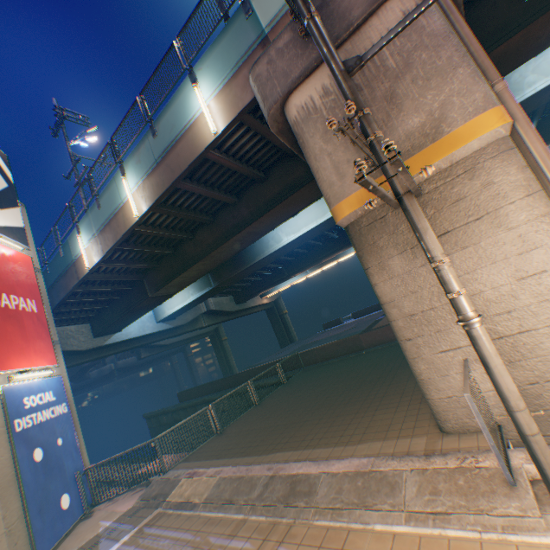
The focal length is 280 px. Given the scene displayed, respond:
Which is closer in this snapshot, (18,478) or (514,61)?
(18,478)

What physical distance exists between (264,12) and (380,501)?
36.7 feet

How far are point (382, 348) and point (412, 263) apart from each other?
10.1 meters

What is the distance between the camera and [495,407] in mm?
4709

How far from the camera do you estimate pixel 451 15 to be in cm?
502

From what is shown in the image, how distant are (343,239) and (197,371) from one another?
54314mm

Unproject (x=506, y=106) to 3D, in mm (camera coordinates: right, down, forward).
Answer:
(3929, -2860, 4705)

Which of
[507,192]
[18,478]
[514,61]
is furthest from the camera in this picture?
[514,61]

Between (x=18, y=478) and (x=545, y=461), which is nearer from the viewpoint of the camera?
(x=545, y=461)

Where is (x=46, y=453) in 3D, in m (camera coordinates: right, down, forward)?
(-6.58, 5.14, 7.96)

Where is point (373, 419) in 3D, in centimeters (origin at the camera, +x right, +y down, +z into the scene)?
(244, 360, 688)

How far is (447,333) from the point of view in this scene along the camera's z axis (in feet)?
16.5

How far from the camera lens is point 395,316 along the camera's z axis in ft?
18.1

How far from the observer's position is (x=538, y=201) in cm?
429

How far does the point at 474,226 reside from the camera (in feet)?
15.4

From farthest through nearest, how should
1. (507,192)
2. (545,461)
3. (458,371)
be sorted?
(458,371) > (507,192) > (545,461)

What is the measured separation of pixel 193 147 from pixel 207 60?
259 centimetres

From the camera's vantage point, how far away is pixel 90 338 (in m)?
21.5

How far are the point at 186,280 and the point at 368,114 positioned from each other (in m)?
14.9

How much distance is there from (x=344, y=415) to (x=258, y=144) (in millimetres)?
9469

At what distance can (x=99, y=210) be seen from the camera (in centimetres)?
1299

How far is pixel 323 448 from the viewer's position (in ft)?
21.3

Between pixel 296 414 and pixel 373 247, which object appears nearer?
pixel 373 247
